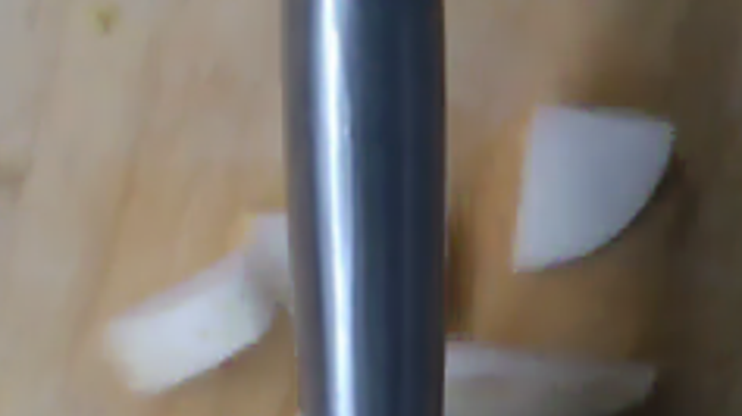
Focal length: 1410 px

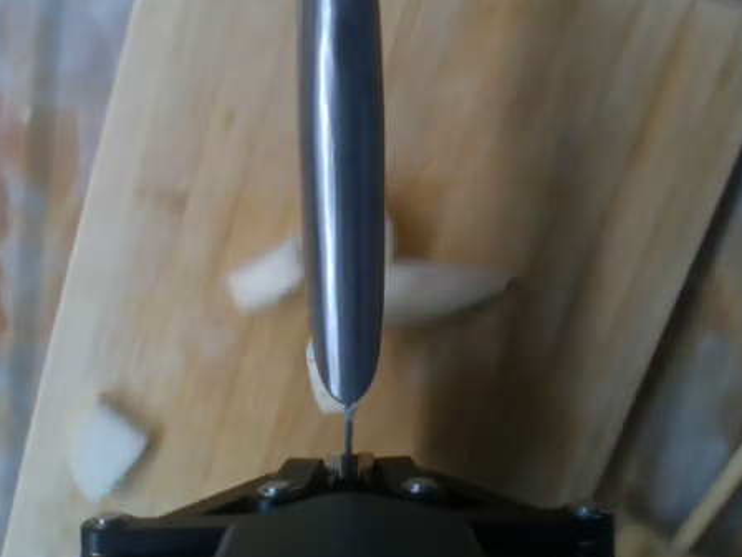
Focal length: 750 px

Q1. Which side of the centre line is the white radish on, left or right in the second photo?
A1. left

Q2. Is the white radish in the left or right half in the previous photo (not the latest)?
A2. right

